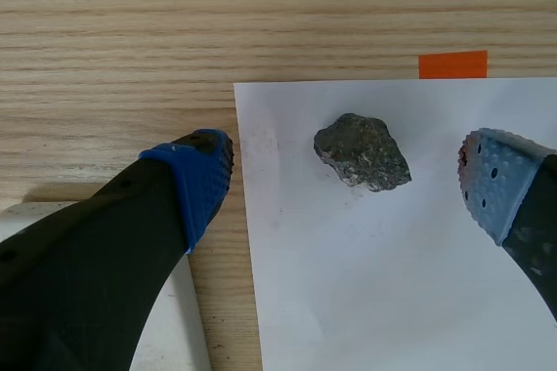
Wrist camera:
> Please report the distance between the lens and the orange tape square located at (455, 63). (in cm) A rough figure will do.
12 cm
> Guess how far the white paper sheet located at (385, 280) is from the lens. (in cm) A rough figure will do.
15 cm
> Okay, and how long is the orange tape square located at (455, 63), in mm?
20 mm
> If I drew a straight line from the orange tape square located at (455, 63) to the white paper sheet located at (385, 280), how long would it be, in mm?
84 mm
